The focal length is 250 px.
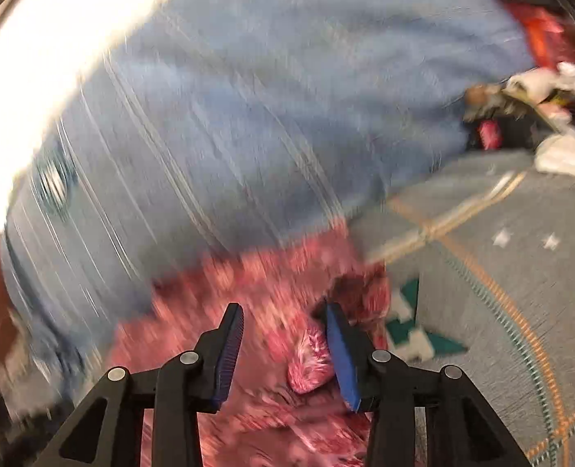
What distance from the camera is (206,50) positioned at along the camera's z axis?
25.4 cm

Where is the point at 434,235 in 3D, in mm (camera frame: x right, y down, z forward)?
(132, 1, 198)

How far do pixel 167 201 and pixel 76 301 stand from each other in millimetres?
336

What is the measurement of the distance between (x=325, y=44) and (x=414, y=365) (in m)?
0.349

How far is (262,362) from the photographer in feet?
0.591

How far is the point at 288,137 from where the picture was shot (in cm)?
28.2

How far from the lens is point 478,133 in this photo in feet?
0.810

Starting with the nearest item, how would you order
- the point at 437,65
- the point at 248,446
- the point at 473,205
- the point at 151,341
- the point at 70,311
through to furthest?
the point at 248,446 → the point at 473,205 → the point at 437,65 → the point at 151,341 → the point at 70,311

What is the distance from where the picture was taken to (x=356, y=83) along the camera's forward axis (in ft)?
0.864

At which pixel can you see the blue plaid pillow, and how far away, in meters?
[255, 107], 0.272 meters

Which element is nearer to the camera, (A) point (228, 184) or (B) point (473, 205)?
(B) point (473, 205)

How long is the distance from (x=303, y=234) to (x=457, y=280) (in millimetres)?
202

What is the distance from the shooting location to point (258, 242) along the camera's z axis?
1.090 feet

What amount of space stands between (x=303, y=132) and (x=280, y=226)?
0.396ft

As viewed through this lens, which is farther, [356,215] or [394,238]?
[356,215]

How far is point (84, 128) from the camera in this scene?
0.944 ft

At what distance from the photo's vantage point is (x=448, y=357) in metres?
0.120

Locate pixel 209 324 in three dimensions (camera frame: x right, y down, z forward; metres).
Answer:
(-0.093, 0.108, 0.275)
